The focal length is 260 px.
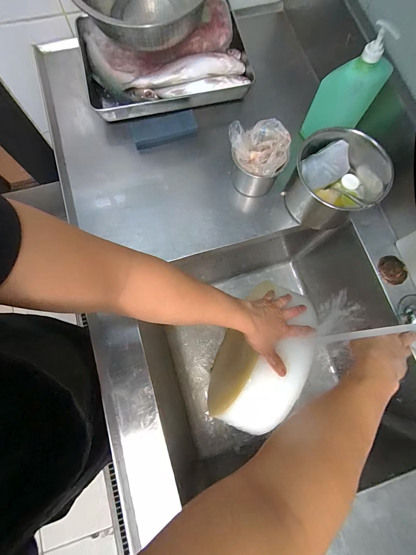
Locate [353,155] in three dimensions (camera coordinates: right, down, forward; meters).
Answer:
(0.310, -0.259, 0.543)

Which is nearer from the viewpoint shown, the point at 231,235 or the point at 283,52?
the point at 231,235

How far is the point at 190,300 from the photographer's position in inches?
13.68

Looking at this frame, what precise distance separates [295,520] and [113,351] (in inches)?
15.37

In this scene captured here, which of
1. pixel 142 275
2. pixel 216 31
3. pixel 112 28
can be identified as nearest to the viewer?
pixel 142 275

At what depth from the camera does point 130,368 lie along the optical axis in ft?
1.622

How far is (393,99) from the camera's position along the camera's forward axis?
486mm

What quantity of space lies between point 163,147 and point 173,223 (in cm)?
20.1

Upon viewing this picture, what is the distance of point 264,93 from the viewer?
0.661 m

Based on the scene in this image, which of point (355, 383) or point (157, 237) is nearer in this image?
point (355, 383)

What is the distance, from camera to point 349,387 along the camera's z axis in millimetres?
325

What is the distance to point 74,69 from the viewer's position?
2.181 ft

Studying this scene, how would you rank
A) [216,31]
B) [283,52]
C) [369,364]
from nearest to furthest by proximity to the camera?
[369,364] < [216,31] < [283,52]

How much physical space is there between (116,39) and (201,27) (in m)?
0.182

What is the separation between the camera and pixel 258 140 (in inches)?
20.73

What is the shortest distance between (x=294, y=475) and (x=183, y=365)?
2.041 ft

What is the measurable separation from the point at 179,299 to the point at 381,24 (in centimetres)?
52.0

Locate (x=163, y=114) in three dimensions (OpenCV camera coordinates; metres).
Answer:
(-0.107, -0.393, 0.615)

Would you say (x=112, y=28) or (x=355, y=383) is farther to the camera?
(x=112, y=28)

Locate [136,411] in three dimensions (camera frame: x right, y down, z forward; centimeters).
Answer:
(-13.3, 24.8, 47.5)

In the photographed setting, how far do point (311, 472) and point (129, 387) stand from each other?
1.151 feet

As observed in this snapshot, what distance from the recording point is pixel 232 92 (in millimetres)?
593

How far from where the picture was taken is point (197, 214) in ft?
1.911
